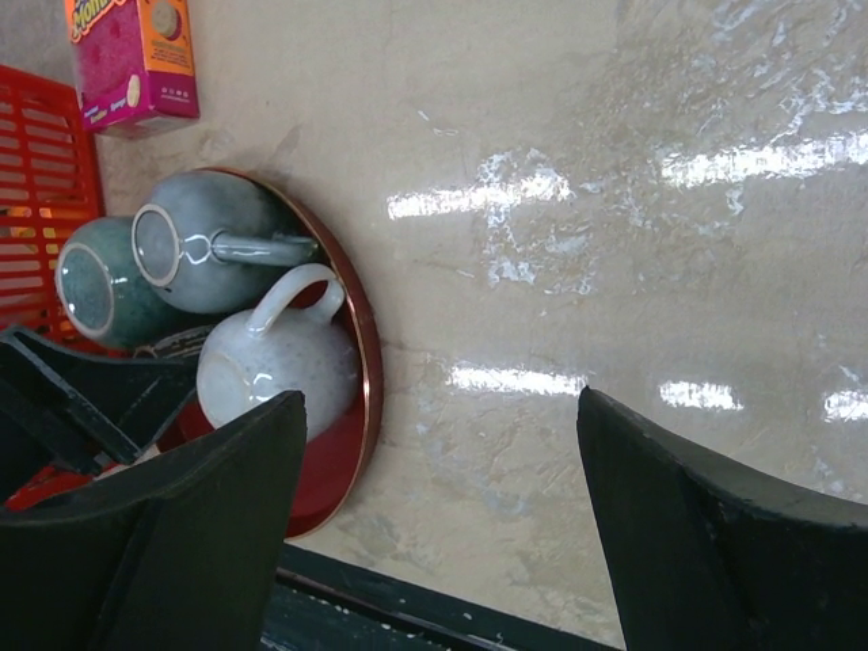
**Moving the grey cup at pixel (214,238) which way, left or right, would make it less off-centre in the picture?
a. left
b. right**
b. right

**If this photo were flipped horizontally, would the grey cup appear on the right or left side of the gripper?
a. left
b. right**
b. right

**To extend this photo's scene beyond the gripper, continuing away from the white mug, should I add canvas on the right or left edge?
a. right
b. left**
a. right

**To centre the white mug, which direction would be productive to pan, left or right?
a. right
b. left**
b. left

